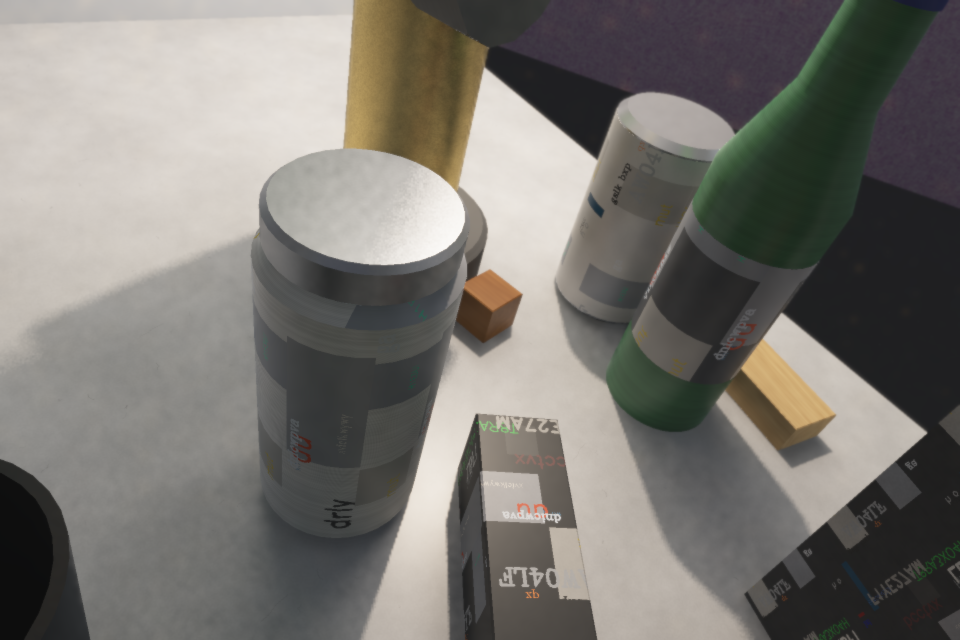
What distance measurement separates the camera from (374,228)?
18.2 centimetres

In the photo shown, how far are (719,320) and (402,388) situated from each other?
15.9cm

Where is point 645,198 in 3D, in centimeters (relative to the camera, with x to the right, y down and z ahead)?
(8.6, -6.3, 33.8)

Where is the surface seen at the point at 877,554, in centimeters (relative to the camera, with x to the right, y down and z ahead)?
(13.7, 8.1, 22.6)

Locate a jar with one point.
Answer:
(351, 331)

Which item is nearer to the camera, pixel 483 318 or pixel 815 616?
pixel 815 616

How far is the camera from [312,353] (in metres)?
0.189

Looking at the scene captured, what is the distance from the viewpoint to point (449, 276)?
191mm

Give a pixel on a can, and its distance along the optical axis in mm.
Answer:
[636, 201], 341 mm

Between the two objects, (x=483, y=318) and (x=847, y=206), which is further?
(x=483, y=318)

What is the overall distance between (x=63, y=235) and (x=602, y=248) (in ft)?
0.977

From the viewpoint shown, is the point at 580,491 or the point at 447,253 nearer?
the point at 447,253

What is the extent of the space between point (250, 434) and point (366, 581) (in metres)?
0.086

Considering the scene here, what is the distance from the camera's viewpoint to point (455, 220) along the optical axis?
19.3cm

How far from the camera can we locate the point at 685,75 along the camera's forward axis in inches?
109.72

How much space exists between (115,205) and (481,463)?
0.280 meters

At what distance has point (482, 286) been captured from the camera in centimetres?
36.2

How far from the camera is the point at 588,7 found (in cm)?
274.9

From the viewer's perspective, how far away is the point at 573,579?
0.756ft
